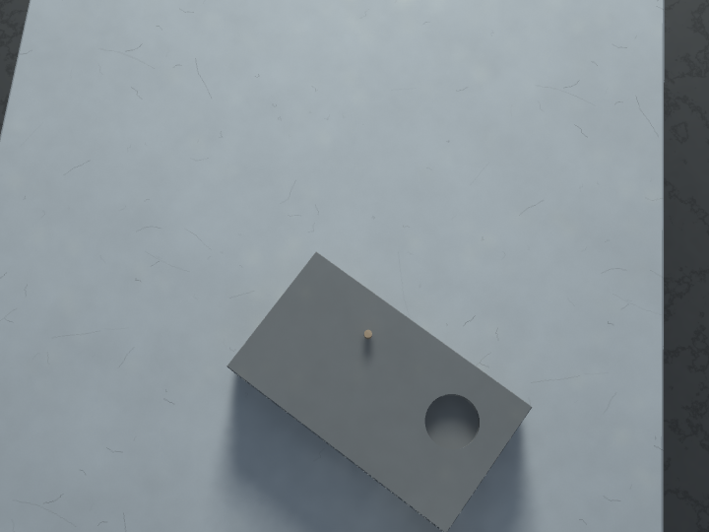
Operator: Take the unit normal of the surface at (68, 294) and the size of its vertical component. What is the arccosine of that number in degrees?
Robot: 0
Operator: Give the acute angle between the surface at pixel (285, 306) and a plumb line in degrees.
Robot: 90
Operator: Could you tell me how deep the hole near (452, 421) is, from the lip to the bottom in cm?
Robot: 1
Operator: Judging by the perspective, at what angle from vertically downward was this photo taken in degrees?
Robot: 15
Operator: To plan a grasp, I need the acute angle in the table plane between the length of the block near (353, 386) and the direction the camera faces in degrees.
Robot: 52
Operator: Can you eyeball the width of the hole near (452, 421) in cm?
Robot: 4
